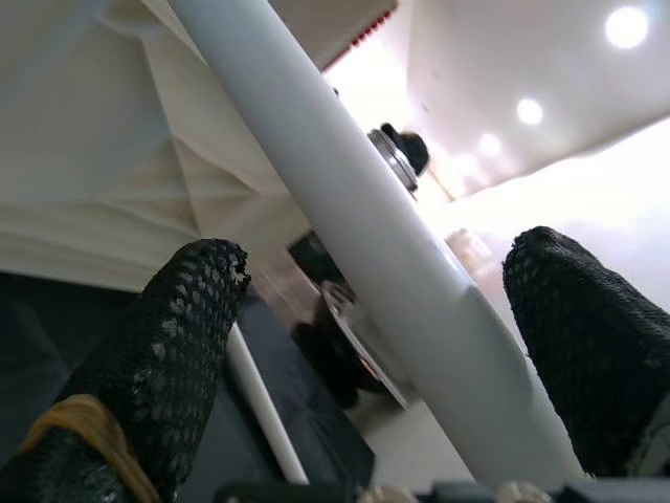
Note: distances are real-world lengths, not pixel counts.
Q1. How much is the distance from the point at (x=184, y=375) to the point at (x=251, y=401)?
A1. 68.0 cm

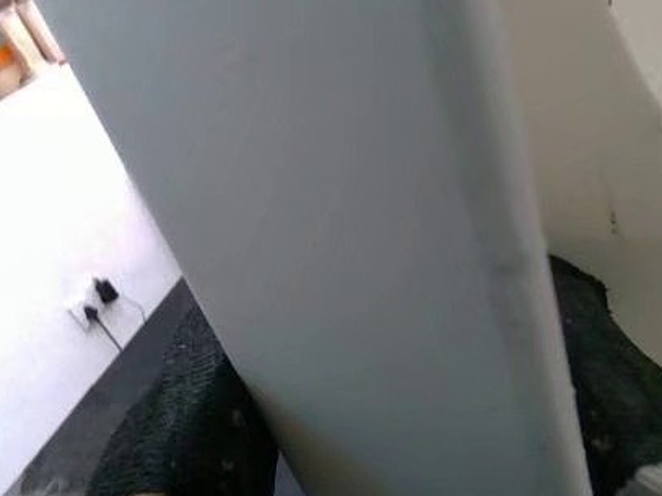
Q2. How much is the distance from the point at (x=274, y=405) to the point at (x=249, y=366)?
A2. 0.5 cm

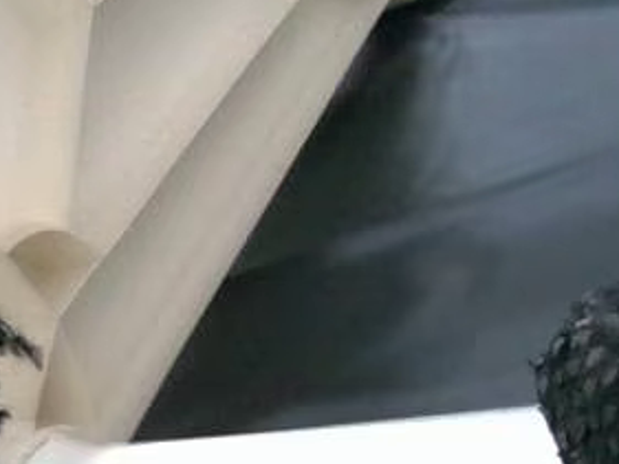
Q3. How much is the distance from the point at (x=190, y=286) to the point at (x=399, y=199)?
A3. 10.1 cm

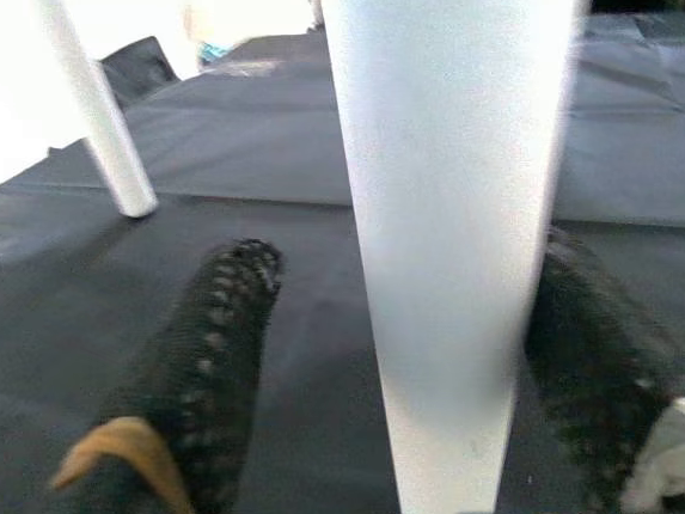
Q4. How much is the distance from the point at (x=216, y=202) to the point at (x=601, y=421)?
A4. 33.7 cm

